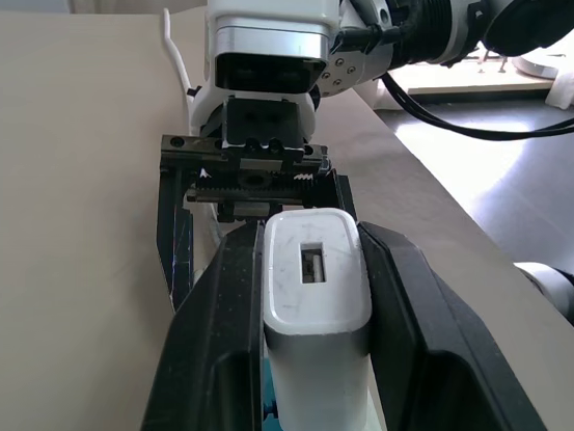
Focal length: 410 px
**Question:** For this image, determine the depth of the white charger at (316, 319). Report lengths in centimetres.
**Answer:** Maybe 7.8 cm.

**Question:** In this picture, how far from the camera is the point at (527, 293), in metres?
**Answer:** Maybe 0.215 m.

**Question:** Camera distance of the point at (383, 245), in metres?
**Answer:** 0.083 m.

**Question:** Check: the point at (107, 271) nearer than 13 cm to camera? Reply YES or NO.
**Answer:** NO

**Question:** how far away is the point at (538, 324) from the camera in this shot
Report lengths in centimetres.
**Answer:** 20.2 cm.

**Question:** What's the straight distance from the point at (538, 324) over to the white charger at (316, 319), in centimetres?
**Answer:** My estimate is 17.2 cm.

